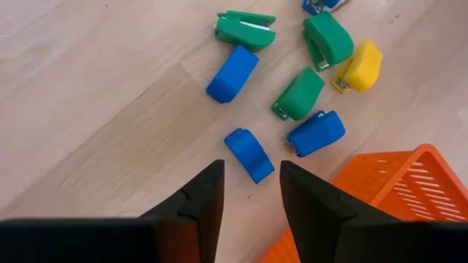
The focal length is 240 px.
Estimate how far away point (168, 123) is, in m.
0.163
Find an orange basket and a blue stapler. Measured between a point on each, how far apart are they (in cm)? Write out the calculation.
Orange basket: pixel (418, 201), depth ≈ 18.5 cm
Blue stapler: pixel (320, 131), depth ≈ 16.5 cm
Difference across the image ≈ 10.2 cm
Depth difference = 18.5 - 16.5 = 2.0 cm
Total distance = sqrt(difference across the image^2 + depth difference^2) = sqrt(10.2^2 + 2.0^2) = 10.4 cm
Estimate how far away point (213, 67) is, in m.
0.166
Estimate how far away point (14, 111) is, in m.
0.144
